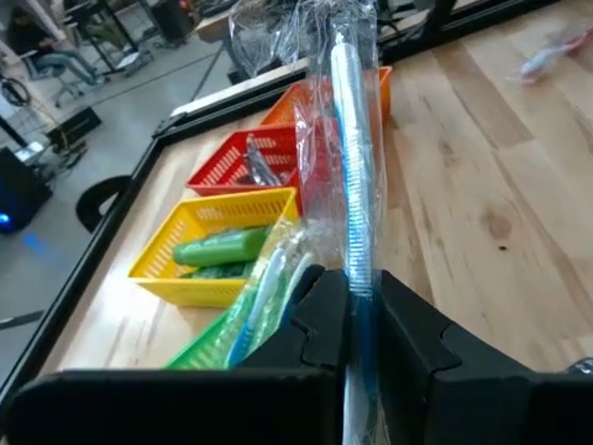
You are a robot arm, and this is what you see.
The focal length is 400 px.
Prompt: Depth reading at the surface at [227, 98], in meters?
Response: 0.81

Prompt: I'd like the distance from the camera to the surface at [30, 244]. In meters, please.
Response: 3.07

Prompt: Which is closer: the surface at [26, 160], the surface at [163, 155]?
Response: surface at [163, 155]

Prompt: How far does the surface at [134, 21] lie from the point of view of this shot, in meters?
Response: 5.49

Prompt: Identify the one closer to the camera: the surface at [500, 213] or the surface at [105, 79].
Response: surface at [500, 213]

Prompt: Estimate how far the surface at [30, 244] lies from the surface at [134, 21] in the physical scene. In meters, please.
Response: 3.74

